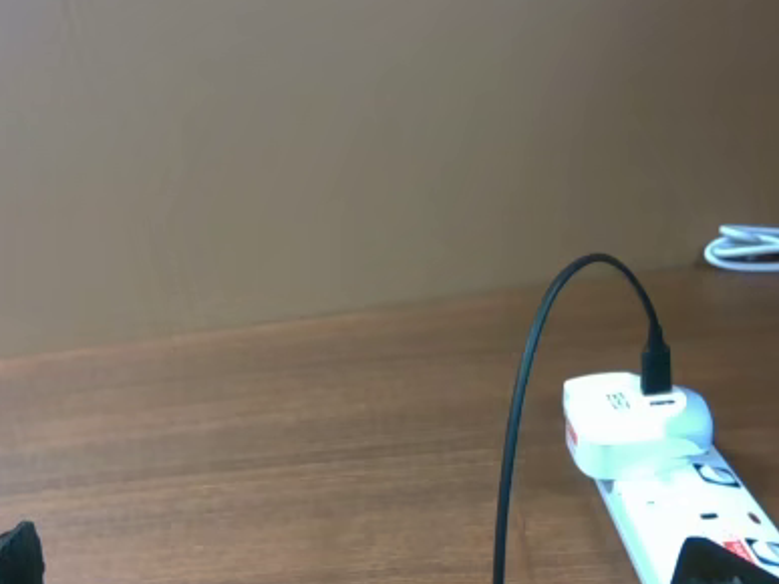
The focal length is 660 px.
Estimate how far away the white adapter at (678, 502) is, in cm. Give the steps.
True span: about 6.9 cm
Edge pixels: (619, 533), (735, 473)
Apparent span = sqrt((735 - 619)^2 + (533 - 473)^2) = 131 px
Distance from the camera = focal length * true span / apparent span = 660 * 6.9 / 131 = 34.8 cm
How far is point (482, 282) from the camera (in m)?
0.626
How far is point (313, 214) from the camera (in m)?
0.595
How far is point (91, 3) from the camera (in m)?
0.516
